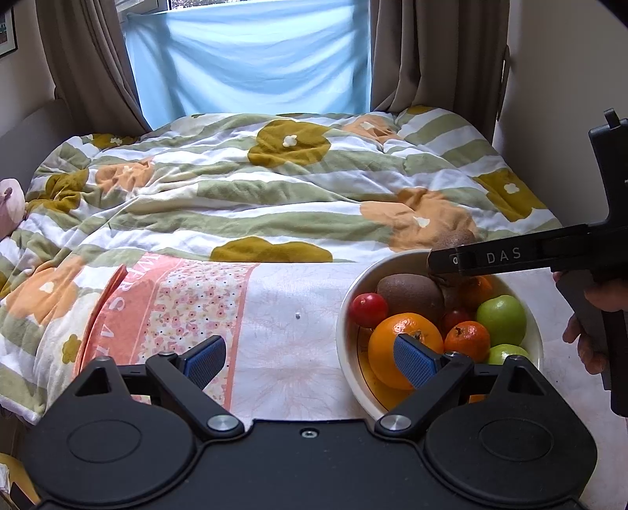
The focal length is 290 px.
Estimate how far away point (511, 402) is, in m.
0.060
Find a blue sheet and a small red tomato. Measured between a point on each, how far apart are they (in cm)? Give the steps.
Blue sheet: pixel (254, 55), depth ≈ 106.3 cm
Small red tomato: pixel (369, 308), depth ≈ 23.8 cm
Difference in the image plane ≈ 107.6 cm
Depth difference = 106.3 − 23.8 = 82.5 cm
Distance = √(difference in the image plane² + depth difference²) = √(107.6² + 82.5²) = 135.6 cm
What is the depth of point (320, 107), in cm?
125.0
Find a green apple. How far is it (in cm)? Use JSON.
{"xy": [498, 353], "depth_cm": 18.9}
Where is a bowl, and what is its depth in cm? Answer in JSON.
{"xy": [347, 328], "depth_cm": 23.8}
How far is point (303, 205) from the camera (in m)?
0.667
